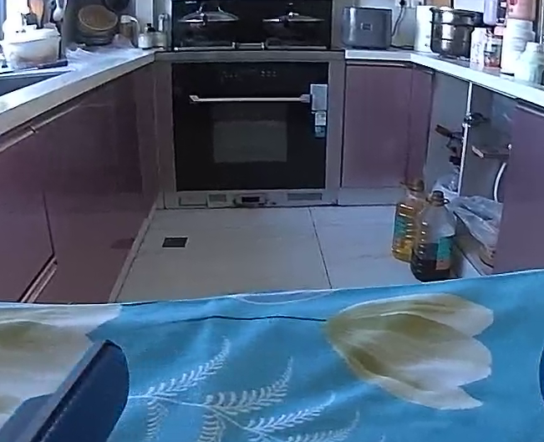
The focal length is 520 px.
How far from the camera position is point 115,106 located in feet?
5.979

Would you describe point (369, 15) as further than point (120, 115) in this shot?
Yes

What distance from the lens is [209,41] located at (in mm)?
2434

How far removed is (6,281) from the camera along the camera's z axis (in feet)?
2.944

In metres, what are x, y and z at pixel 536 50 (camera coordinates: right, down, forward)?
(0.832, -0.541, 1.414)

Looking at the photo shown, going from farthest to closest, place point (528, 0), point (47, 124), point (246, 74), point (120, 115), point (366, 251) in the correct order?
point (246, 74) → point (366, 251) → point (120, 115) → point (528, 0) → point (47, 124)

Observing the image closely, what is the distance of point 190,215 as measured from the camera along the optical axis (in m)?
2.513

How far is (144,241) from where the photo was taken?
7.417 ft

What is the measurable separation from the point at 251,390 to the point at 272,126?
220.3cm

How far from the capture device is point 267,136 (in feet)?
8.110

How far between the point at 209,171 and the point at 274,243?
0.546 metres

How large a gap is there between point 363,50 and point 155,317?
2162mm

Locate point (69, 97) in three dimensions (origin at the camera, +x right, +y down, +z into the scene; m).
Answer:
(-0.536, -0.314, 1.251)

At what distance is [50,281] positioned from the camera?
1.135m

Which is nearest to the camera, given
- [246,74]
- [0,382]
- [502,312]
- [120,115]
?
[0,382]

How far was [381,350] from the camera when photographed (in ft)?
1.169

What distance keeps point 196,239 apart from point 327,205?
2.387ft

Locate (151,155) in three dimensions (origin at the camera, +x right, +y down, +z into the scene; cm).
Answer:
(-58.2, -30.7, 242.1)

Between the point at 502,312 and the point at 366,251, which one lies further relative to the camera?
the point at 366,251

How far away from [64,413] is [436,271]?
6.341ft

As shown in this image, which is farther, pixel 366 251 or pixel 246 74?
pixel 246 74

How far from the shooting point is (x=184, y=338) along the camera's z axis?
36.2cm

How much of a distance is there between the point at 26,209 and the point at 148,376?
2.678ft
